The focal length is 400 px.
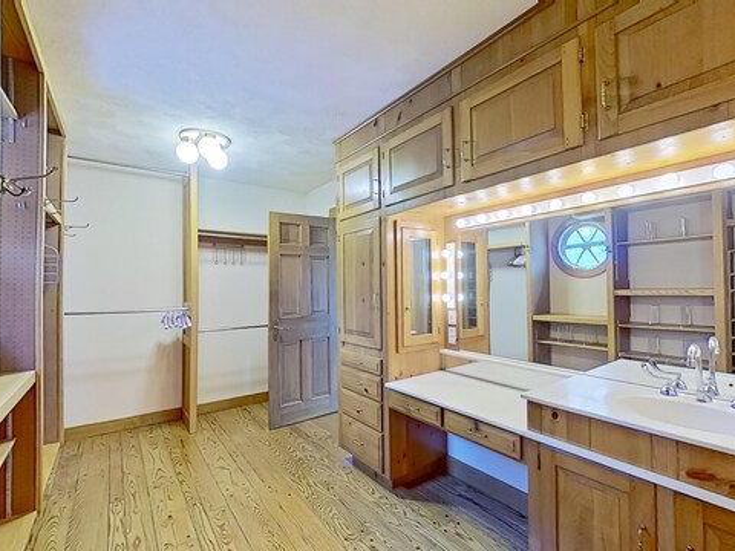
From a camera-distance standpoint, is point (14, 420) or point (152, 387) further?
point (152, 387)

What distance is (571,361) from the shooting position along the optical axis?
205cm

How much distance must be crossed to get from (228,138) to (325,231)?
1310mm

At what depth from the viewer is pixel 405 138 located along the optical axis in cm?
236

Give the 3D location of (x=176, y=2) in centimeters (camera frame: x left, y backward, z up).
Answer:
(74, -155, 106)

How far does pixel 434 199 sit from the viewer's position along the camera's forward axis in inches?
85.7

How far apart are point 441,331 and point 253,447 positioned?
1.79 metres

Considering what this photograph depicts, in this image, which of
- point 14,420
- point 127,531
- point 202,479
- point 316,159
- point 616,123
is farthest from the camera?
point 316,159

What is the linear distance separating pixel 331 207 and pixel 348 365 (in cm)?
193

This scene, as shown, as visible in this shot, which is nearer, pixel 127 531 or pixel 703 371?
pixel 703 371

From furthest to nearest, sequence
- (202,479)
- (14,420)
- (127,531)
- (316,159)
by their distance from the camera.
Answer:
(316,159) → (202,479) → (127,531) → (14,420)

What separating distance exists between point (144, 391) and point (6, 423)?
211cm

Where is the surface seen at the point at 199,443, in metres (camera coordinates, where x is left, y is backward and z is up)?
(1.37, -3.28, -1.37)

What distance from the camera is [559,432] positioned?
1.51 meters

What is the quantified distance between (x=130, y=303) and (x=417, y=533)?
3.06 m

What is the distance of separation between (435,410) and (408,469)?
651 mm

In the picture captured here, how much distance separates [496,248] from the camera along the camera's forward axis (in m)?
2.43

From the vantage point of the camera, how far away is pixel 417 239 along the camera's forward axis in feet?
8.68

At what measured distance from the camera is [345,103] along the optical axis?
2.41 m

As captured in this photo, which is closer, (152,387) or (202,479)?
(202,479)

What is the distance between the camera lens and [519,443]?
1710mm

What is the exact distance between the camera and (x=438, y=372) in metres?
2.64

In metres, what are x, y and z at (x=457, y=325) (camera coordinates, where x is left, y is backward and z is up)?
(-0.60, -2.68, -0.33)
